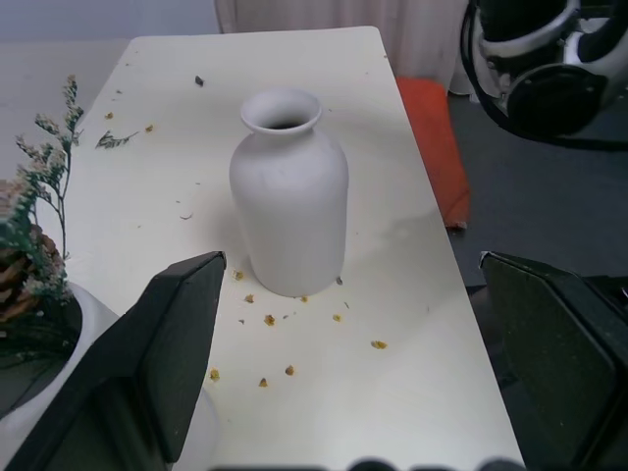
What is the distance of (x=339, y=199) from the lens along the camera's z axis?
24.7 centimetres

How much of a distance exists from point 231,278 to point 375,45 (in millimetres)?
464

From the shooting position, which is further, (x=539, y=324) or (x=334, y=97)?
(x=334, y=97)

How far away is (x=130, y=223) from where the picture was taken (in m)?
0.352

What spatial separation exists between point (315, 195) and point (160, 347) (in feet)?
0.571

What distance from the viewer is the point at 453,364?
25.6cm

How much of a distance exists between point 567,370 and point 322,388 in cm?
20.0

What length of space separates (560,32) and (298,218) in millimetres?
194

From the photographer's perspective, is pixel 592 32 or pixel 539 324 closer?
pixel 539 324

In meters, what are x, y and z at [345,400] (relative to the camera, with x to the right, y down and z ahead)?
(0.020, 0.103, 0.245)

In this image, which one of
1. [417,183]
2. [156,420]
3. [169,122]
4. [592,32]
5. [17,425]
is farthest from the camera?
[169,122]

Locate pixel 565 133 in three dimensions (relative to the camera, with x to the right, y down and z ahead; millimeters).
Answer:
(167, -69, 256)

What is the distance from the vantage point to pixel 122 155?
41.9 centimetres

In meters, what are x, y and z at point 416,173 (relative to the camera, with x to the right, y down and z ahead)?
(0.101, -0.064, 0.387)

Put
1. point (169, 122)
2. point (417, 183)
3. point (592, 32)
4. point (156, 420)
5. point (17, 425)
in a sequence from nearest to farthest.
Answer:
point (156, 420) → point (17, 425) → point (592, 32) → point (417, 183) → point (169, 122)

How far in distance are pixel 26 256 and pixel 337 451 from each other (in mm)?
192

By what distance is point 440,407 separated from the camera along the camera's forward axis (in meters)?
0.239

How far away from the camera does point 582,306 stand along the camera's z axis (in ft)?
0.226

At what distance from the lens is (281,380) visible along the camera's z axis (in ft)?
0.838

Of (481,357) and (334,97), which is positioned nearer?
(481,357)

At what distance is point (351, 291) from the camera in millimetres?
297

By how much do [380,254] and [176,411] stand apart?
0.262 metres

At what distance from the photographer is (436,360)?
0.848ft
